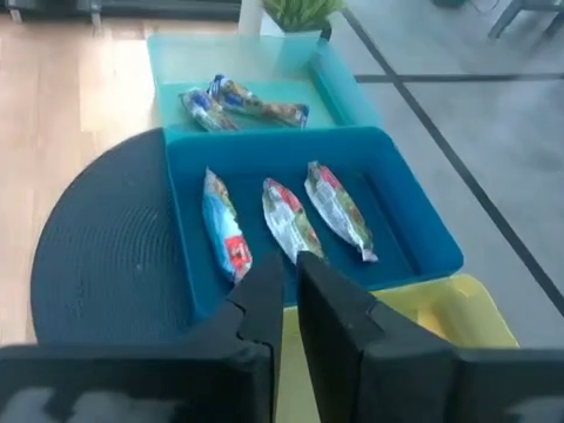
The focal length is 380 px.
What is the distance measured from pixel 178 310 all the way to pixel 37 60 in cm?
40.9

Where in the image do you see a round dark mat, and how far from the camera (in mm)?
[101,252], 356 mm

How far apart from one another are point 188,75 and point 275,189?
237 millimetres

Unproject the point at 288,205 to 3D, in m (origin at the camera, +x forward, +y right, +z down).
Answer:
(0.410, 0.006, -0.007)

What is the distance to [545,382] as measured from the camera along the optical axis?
0.035m

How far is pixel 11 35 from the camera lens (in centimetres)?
50.5

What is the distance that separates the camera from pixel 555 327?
163.0cm

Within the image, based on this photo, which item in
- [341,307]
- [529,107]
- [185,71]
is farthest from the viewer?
[529,107]

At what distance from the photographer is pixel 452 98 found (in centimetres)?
258.4

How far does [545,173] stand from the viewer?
90.56 inches

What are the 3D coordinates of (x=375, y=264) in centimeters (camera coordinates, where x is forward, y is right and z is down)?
(43.4, 10.4, 6.0)

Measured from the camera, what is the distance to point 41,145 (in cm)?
41.1

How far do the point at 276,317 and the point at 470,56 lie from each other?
3.516m

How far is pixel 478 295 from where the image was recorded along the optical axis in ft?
1.201

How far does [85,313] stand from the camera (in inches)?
12.62

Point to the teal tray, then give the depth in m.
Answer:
(335, 99), 0.547 m

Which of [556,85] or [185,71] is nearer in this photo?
[185,71]

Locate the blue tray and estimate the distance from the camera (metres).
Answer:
(417, 236), 0.426 metres

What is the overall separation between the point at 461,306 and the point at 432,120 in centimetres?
221.1

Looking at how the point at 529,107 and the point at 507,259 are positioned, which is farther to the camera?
the point at 529,107
